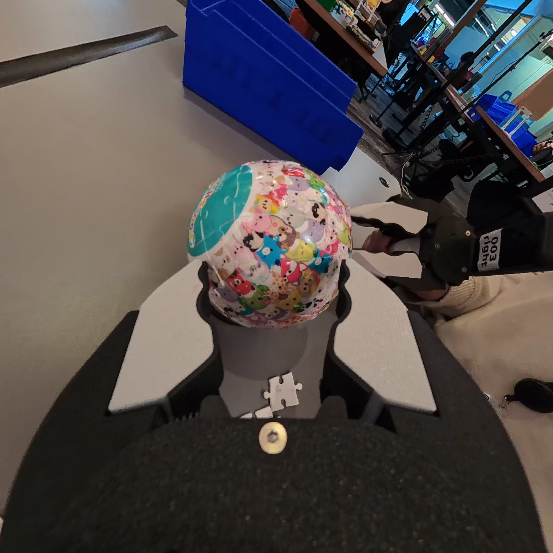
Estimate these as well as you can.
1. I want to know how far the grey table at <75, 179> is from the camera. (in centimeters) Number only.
20.7
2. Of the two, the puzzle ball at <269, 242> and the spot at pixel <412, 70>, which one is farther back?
spot at pixel <412, 70>
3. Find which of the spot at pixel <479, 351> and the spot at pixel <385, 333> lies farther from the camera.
spot at pixel <479, 351>
